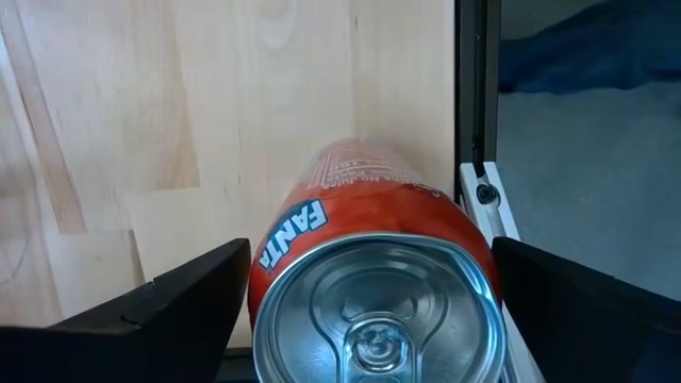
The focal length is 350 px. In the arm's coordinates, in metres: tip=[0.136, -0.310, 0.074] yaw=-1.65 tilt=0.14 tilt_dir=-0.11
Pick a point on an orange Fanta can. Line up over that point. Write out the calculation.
Orange Fanta can: at (362, 214)
Spot straight below the gripper: (374, 254)
Gap right in the image ≈ -0.006 m
Gap up in the image ≈ 0.023 m
Image right, in the arm's axes = (cos(yaw), sin(yaw)) = (cos(-1.65), sin(-1.65)) = (-0.079, -0.997)
Image up, in the arm's axes = (-sin(yaw), cos(yaw)) = (0.997, -0.079)
Move = gap right × image right + gap up × image up = -0.006 × (-0.079, -0.997) + 0.023 × (0.997, -0.079) = (0.023, 0.004) m
Target = tip + move = (0.136, -0.310) + (0.023, 0.004) = (0.159, -0.306) m
Distance to move = √(0.023² + 0.004²) = 0.023 m
Lined up to begin with (within 0.02 m)? 0.023 ≥ 0.02, so no
